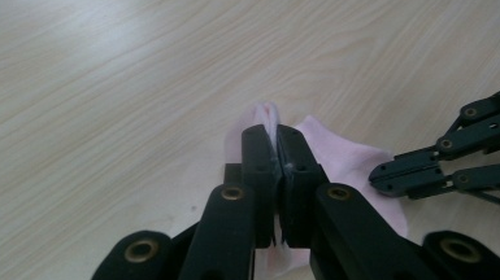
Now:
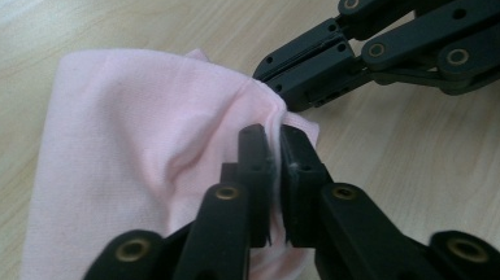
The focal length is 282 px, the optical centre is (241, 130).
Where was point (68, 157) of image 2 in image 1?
hidden
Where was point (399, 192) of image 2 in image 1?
hidden
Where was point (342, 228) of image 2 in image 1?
on the gripper
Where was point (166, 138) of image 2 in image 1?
hidden
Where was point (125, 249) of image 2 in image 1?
on the gripper
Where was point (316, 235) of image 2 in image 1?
on the gripper
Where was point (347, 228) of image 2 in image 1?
on the gripper
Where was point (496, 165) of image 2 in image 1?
out of view
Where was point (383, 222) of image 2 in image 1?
on the gripper
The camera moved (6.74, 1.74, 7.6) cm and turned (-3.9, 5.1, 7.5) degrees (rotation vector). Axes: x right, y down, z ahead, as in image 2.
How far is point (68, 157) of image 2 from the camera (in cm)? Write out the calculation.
Match in image 1: hidden, so can't triangulate
Estimated depth: about 7.4 cm
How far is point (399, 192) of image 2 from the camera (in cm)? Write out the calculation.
Match in image 1: hidden, so can't triangulate
Estimated depth: about 12.1 cm
